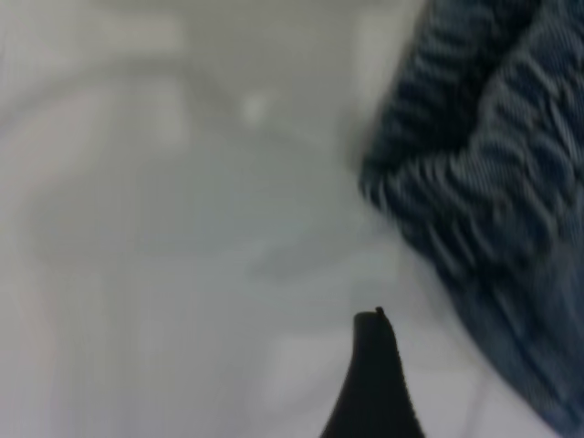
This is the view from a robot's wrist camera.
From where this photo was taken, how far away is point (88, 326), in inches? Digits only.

6.2

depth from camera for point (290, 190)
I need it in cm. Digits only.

16.3

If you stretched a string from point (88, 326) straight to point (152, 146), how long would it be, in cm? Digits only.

5.4

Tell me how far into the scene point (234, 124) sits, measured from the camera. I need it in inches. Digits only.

6.1

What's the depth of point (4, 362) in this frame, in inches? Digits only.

6.2

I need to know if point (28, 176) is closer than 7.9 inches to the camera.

Yes

